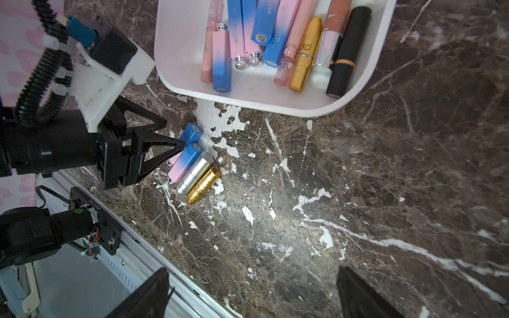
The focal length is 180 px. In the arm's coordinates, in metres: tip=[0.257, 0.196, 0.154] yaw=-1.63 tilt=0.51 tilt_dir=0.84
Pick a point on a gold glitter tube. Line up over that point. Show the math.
Gold glitter tube: at (213, 175)
Spot straight below the gripper: (300, 185)
Offset right in the picture ≈ -0.124 m
Offset up in the picture ≈ 0.003 m
Picture right, in the arm's axes = (cos(yaw), sin(yaw)) = (cos(-1.63), sin(-1.63)) = (-0.059, -0.998)
Picture up, in the arm's axes = (-sin(yaw), cos(yaw)) = (0.998, -0.059)
Move = offset right × picture right + offset up × picture up = -0.124 × (-0.059, -0.998) + 0.003 × (0.998, -0.059) = (0.010, 0.124) m
Goal = tip + move = (0.257, 0.196) + (0.010, 0.124) = (0.267, 0.320) m
Length of the move = √(0.010² + 0.124²) = 0.124 m
Lined up before moving (within 0.02 m)? 0.124 ≥ 0.02, so no
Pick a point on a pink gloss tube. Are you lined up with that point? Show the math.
Pink gloss tube: at (213, 14)
Spot straight below the gripper: (300, 185)
Offset right in the picture ≈ -0.129 m
Offset up in the picture ≈ 0.212 m
Picture right, in the arm's axes = (cos(yaw), sin(yaw)) = (cos(-1.63), sin(-1.63)) = (-0.059, -0.998)
Picture up, in the arm's axes = (-sin(yaw), cos(yaw)) = (0.998, -0.059)
Move = offset right × picture right + offset up × picture up = -0.129 × (-0.059, -0.998) + 0.212 × (0.998, -0.059) = (0.219, 0.116) m
Goal = tip + move = (0.257, 0.196) + (0.219, 0.116) = (0.476, 0.312) m
Length of the move = √(0.219² + 0.116²) = 0.248 m
Lined up (within 0.02 m)? 0.248 ≥ 0.02, so no
